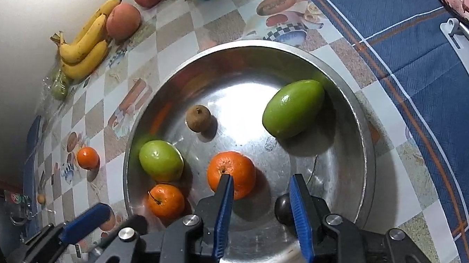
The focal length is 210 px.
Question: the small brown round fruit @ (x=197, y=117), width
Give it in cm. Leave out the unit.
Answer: 2.6

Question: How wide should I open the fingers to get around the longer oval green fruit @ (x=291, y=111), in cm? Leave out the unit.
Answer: 3.6

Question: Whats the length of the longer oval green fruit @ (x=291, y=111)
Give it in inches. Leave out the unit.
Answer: 2.2

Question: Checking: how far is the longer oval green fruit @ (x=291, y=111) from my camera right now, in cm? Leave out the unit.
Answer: 16.1

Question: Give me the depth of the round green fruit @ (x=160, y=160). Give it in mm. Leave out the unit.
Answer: 183

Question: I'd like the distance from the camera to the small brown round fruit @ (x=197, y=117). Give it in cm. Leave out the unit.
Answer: 19.8

